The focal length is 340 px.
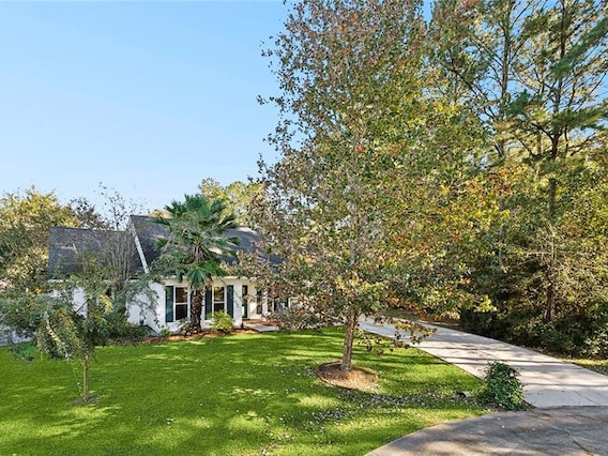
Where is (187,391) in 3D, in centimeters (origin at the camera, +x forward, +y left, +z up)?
(877, 299, -421)

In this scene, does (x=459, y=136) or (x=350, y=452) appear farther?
(x=459, y=136)

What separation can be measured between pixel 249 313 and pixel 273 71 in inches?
556

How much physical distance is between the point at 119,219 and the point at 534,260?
63.5 ft

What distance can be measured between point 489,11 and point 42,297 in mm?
20316

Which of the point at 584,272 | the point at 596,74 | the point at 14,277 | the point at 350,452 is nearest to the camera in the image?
the point at 350,452

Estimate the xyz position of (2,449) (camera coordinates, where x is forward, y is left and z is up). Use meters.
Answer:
(6.23, 5.44, -4.00)

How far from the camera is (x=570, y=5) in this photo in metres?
13.1

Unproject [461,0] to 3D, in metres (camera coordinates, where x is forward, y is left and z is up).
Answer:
(10.05, -4.76, 6.84)

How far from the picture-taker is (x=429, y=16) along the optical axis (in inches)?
370

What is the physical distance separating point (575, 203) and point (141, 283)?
1485 cm

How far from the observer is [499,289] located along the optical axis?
14.4 meters

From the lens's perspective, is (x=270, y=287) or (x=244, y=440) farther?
(x=270, y=287)

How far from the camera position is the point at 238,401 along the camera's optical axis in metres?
8.12

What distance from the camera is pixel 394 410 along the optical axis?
775 cm

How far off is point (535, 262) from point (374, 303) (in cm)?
999

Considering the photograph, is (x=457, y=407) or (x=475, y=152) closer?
(x=457, y=407)

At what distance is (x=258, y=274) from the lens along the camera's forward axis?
30.5 feet

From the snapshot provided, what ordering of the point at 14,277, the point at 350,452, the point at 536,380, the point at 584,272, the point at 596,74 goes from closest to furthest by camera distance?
the point at 350,452
the point at 14,277
the point at 536,380
the point at 584,272
the point at 596,74

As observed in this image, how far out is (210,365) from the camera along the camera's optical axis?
1095 cm

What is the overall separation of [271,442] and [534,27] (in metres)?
18.3

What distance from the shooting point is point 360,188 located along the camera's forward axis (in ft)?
28.3

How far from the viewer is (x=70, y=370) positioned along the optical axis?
10637 millimetres
